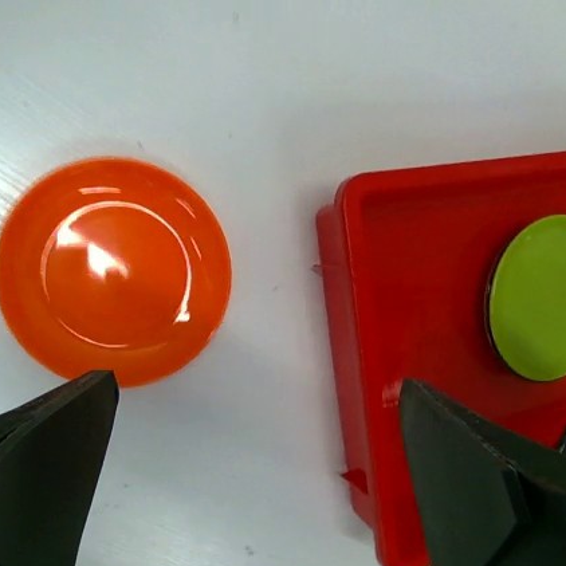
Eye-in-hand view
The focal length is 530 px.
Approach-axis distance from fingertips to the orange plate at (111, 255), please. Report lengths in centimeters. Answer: 18.2 cm
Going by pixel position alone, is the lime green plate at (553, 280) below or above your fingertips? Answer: above
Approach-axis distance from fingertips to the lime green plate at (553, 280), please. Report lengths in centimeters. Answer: 26.6 cm
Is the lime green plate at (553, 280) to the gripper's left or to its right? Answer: right
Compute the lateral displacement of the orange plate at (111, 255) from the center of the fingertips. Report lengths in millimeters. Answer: left: 107 mm
